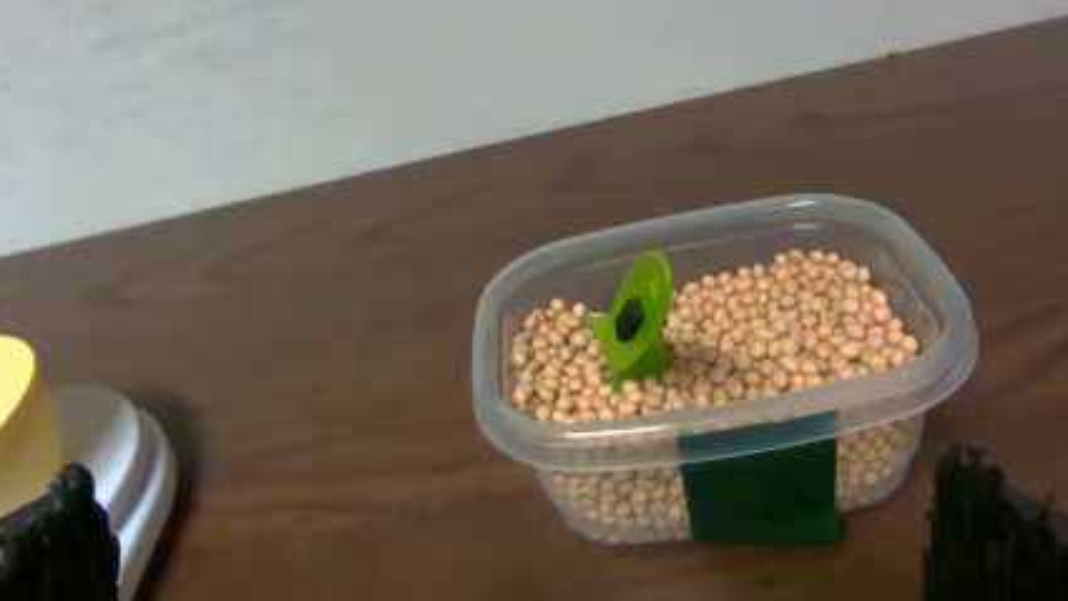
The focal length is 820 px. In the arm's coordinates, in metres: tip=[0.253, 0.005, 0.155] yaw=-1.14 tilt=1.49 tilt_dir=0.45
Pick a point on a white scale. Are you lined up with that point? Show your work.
White scale: at (114, 441)
Going straight down, the gripper lands: below the picture
Error right in the picture ≈ -0.207 m
Error up in the picture ≈ 0.202 m
Picture right, in the arm's axes = (cos(yaw), sin(yaw)) = (cos(-1.14), sin(-1.14)) = (0.418, -0.909)
Picture up, in the arm's axes = (-sin(yaw), cos(yaw)) = (0.909, 0.418)
Move = error right · picture right + error up · picture up = -0.207 · (0.418, -0.909) + 0.202 · (0.909, 0.418) = (0.097, 0.273) m
Goal = tip + move = (0.253, 0.005) + (0.097, 0.273) = (0.350, 0.278) m
Distance to move = √(0.097² + 0.273²) = 0.290 m
Lined up (within 0.02 m)? 0.290 ≥ 0.02, so no
